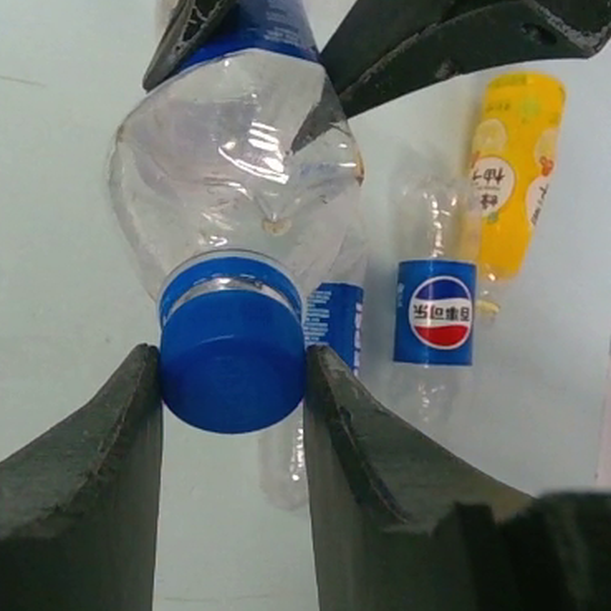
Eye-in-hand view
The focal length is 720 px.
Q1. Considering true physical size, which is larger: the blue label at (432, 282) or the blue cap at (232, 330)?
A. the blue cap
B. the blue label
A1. B. the blue label

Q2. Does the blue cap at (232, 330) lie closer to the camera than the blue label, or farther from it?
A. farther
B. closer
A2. B. closer

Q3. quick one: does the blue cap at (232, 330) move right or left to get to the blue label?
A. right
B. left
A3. A. right

